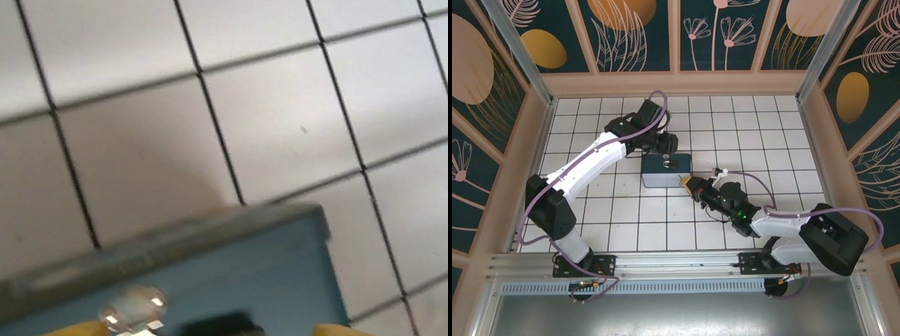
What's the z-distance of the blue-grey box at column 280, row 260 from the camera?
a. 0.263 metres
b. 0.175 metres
b. 0.175 metres
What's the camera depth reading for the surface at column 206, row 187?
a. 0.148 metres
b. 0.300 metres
b. 0.300 metres
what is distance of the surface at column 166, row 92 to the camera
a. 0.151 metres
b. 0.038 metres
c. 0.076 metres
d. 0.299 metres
d. 0.299 metres
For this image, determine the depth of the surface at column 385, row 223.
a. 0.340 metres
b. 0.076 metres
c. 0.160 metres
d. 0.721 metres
a. 0.340 metres
